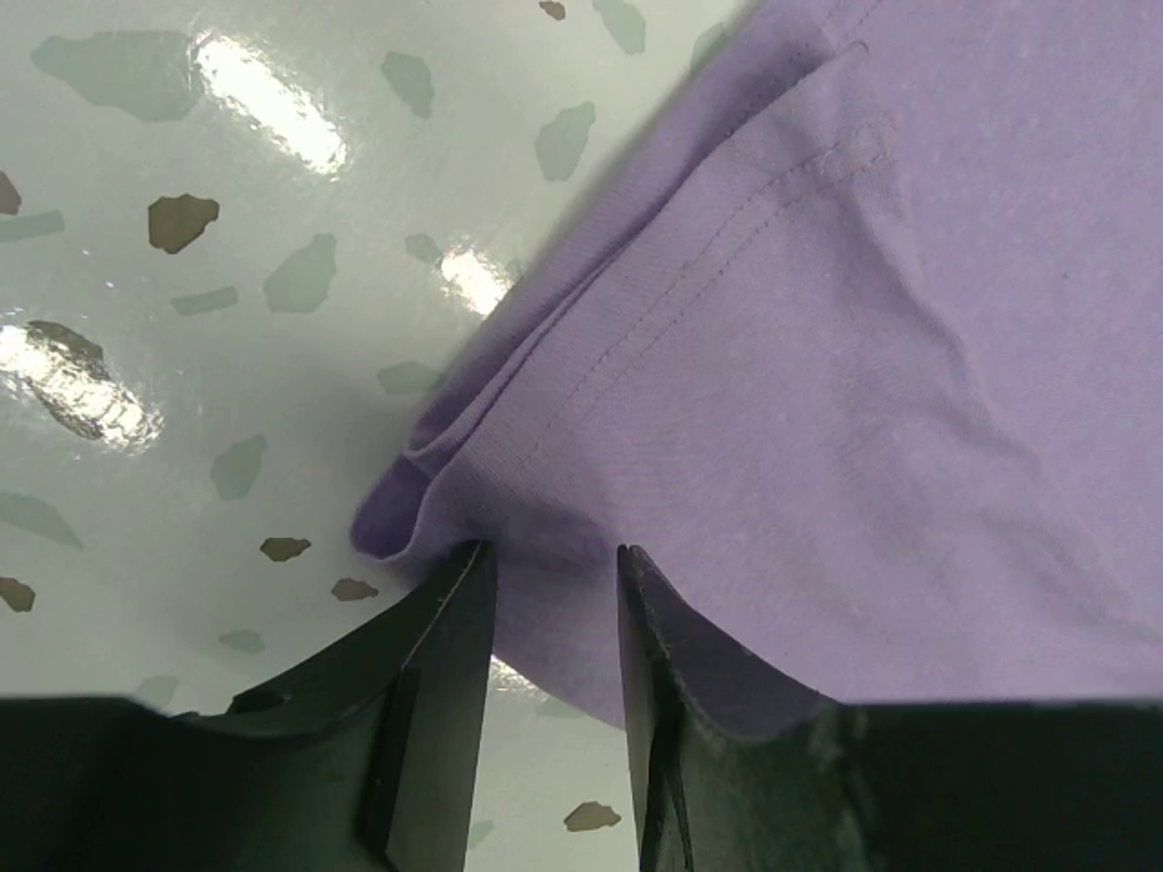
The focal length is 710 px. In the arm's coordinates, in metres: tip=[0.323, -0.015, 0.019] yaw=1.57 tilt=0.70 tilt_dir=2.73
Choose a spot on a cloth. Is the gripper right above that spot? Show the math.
Cloth: at (729, 382)
Going straight down, the gripper lands at: (541, 543)
Offset right in the picture ≈ 0.045 m
Offset up in the picture ≈ 0.034 m
Picture right, in the arm's axes = (cos(yaw), sin(yaw)) = (cos(1.57), sin(1.57)) = (0.001, 1.000)
Picture up, in the arm's axes = (-sin(yaw), cos(yaw)) = (-1.000, 0.001)
Move = offset right × picture right + offset up × picture up = 0.045 × (0.001, 1.000) + 0.034 × (-1.000, 0.001) = (-0.034, 0.045) m
New position = tip + move = (0.323, -0.015) + (-0.034, 0.045) = (0.289, 0.030) m
Length of the move = √((-0.034)² + 0.045²) = 0.056 m
Lined up (within 0.02 m)? 0.056 ≥ 0.02, so no
